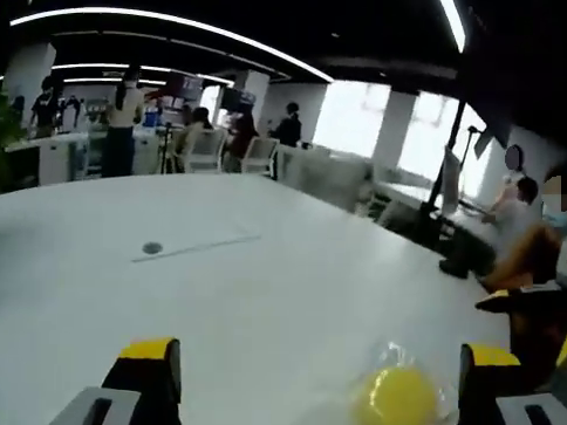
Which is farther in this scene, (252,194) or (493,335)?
(252,194)

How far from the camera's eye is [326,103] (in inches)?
204.91

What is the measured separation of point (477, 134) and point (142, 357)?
1928 mm

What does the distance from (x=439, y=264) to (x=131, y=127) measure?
2.743 metres

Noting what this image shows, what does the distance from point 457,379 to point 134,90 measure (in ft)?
9.484

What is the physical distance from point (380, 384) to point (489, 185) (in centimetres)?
440.9

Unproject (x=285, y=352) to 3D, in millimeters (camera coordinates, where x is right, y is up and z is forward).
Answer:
(-3, -161, 255)

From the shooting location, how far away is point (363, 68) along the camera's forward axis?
13.294ft

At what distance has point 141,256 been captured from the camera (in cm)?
37.4

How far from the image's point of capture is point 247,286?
37.0cm

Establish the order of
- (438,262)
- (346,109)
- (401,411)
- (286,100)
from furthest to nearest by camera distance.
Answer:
1. (286,100)
2. (346,109)
3. (438,262)
4. (401,411)

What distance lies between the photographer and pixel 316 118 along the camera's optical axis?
17.602 feet

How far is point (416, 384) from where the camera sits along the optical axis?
173mm

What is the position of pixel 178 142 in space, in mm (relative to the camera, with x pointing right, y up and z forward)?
(-1275, 842, 2708)

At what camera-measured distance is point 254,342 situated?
0.264m

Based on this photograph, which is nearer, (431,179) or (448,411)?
(448,411)

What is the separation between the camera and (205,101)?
6.023 meters

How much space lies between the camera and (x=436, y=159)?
3.802m

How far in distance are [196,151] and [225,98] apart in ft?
3.661

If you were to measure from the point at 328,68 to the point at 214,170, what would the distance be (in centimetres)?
356.4

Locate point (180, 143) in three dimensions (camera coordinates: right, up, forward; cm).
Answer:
(-121.9, 81.0, 266.2)

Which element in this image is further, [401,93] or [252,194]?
[401,93]

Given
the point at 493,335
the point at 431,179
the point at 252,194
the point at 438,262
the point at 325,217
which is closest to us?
the point at 493,335
